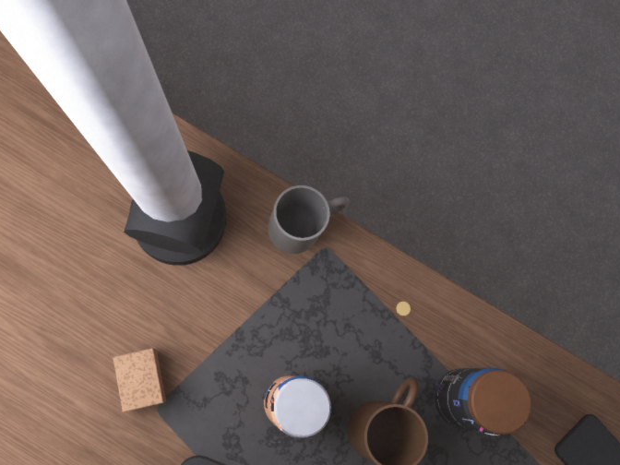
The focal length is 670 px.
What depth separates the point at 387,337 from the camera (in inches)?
34.62

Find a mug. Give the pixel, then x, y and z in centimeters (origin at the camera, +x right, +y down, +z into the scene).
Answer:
(389, 429), at (10.0, 24.8, 85.1)

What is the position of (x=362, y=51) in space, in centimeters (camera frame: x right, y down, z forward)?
(13.7, -47.9, 178.6)

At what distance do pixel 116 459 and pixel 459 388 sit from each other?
418mm

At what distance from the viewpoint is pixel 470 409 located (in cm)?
75.6

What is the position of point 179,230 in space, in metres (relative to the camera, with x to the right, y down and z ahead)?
(-0.144, -0.003, 0.733)

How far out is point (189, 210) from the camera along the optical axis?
727mm

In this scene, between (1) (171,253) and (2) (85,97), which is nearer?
(2) (85,97)

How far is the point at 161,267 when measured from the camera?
86.0 centimetres

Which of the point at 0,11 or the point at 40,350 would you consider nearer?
the point at 0,11

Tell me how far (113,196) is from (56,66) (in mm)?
507

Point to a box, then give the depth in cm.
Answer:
[139,379], 78.0 cm

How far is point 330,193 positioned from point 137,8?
69.4cm

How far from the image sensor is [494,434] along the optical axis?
2.503ft

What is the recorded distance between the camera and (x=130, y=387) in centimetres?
77.6

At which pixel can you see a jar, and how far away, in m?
(297,405), 0.711 m

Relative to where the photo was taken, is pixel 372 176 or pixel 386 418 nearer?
pixel 386 418

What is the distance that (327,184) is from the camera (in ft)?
5.568

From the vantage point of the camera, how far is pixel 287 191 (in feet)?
2.645

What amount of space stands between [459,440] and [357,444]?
0.151 m
